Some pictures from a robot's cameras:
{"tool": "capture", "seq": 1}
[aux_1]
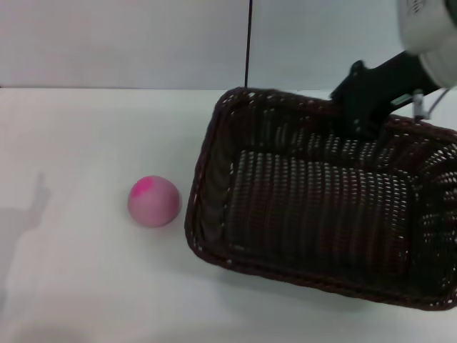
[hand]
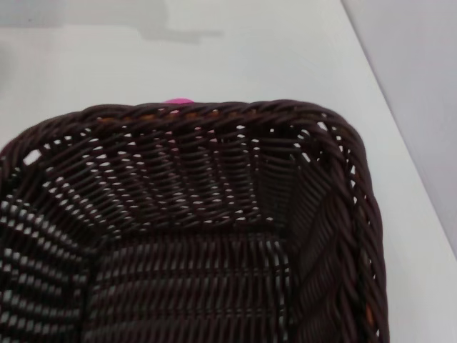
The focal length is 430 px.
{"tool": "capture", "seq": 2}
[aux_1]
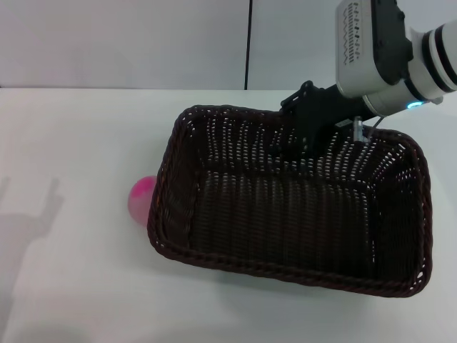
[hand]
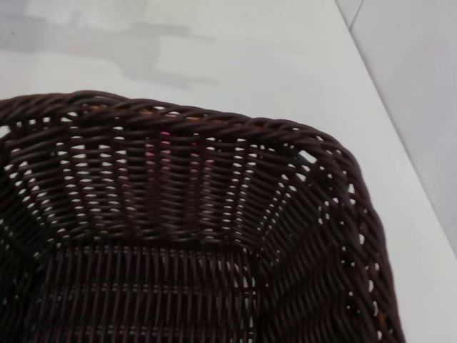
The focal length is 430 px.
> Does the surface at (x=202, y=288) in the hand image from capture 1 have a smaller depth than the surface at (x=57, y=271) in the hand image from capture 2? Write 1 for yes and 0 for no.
0
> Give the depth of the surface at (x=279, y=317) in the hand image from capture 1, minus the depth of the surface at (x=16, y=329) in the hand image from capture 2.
0.068m.
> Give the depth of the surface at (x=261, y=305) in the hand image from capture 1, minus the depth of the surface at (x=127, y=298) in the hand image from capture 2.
0.049m.
